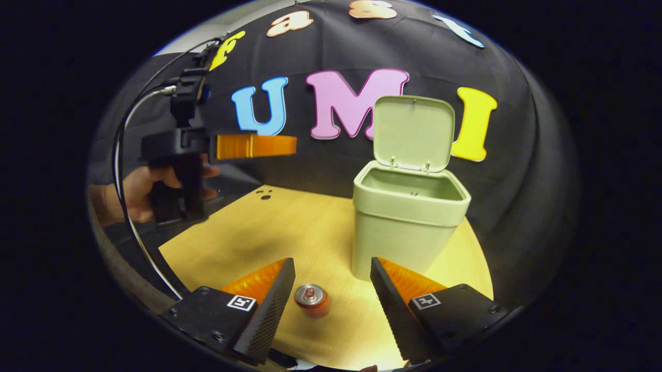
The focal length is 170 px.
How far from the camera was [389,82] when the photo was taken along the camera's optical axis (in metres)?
0.383

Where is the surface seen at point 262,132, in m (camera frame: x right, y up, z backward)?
(-0.293, 0.288, -0.625)

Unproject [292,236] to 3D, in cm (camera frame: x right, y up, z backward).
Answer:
(-12.8, -17.2, -52.2)

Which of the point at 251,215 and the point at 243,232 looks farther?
the point at 251,215

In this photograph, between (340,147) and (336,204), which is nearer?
(340,147)

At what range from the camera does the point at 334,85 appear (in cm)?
44.6

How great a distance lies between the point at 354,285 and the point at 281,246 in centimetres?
26.0

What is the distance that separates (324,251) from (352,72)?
2.117 feet

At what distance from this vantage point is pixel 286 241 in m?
0.499

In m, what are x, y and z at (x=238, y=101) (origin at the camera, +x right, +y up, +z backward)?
(-0.405, 0.447, -0.533)

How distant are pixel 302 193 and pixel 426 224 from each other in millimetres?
703

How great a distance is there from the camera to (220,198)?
798 mm

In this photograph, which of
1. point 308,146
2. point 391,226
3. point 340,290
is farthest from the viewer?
point 308,146

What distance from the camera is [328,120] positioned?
1.764 ft

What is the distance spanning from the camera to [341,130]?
21.61 inches

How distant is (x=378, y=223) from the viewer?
0.845 ft

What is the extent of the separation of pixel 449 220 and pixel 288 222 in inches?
21.19

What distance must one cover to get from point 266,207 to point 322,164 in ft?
1.101

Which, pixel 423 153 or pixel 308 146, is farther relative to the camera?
pixel 308 146

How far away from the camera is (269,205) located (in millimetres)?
739

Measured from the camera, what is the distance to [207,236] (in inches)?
19.22

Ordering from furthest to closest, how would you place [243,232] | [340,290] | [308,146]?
[308,146], [243,232], [340,290]

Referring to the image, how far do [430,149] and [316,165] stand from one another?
47.2 centimetres
